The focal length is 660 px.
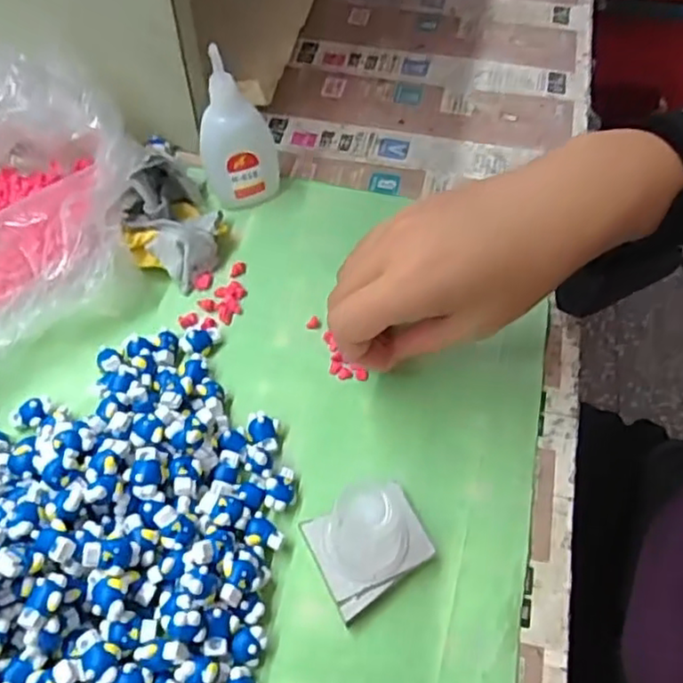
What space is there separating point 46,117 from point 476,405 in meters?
0.32

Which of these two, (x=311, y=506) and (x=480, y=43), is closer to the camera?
(x=311, y=506)

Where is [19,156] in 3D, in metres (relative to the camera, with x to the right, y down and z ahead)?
(-0.206, -0.117, 0.430)

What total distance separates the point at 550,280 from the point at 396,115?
0.758 feet

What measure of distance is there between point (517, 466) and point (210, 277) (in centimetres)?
20.4

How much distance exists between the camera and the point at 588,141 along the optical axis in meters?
0.30

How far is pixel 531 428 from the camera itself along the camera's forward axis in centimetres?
33.4

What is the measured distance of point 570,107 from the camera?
1.532 feet

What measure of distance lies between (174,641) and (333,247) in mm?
239

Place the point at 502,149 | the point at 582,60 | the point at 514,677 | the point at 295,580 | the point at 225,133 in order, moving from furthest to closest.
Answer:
the point at 582,60 → the point at 502,149 → the point at 225,133 → the point at 295,580 → the point at 514,677

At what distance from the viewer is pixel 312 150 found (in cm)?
45.5

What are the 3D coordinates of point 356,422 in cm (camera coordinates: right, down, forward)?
(0.8, 4.2, 33.4)

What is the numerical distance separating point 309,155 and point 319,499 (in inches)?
9.75

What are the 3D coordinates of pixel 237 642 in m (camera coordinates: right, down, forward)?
(-0.043, 0.125, 0.263)

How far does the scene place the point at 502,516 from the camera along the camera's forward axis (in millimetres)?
305

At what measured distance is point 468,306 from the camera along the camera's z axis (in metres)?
0.29

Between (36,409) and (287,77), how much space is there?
31.0 cm

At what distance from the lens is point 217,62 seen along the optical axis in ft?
1.20

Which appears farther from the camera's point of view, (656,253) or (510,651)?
(656,253)

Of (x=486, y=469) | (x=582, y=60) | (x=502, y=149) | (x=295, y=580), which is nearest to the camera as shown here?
(x=295, y=580)

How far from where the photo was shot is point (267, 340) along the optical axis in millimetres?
371

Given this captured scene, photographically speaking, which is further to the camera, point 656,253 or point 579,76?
point 579,76

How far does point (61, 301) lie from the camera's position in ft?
1.17
